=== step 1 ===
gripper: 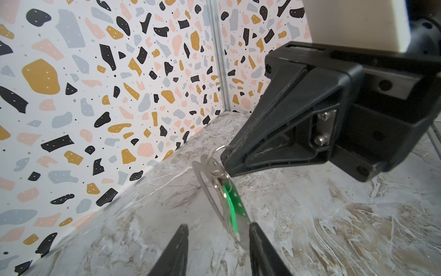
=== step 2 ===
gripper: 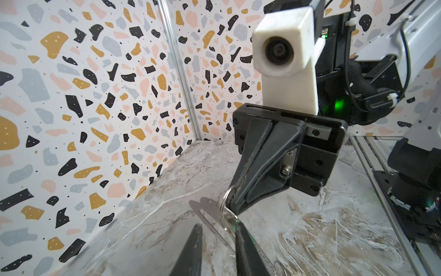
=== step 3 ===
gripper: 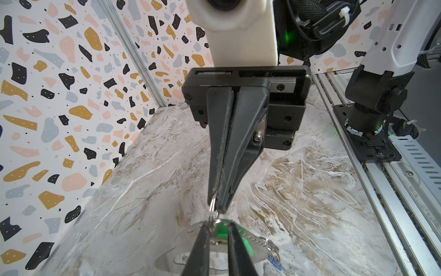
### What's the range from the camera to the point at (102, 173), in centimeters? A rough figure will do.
Approx. 55 centimeters.

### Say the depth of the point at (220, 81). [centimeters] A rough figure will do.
Approx. 12 centimeters.

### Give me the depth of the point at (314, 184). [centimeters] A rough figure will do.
Approx. 34 centimeters.

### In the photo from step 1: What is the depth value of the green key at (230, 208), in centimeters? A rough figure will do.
Approx. 11 centimeters.

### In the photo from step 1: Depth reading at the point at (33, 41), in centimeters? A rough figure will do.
Approx. 32 centimeters.

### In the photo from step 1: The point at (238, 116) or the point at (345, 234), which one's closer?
The point at (345, 234).

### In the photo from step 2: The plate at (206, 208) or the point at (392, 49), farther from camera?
The plate at (206, 208).

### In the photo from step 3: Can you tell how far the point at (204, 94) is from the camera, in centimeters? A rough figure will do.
Approx. 13 centimeters.

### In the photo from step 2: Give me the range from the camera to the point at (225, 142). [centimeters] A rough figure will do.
Approx. 80 centimeters.

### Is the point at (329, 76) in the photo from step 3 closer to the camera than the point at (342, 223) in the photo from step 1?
No.

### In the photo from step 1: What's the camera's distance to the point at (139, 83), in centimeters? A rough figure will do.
Approx. 50 centimeters.

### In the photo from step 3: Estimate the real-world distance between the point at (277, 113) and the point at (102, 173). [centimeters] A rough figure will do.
Approx. 64 centimeters.

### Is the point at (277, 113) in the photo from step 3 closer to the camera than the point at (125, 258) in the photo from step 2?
Yes.

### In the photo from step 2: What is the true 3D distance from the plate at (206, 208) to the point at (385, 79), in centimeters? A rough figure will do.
Approx. 45 centimeters.

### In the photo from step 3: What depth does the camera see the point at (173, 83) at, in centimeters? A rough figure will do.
Approx. 77 centimeters.

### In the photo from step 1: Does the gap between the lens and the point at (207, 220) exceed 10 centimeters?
Yes.

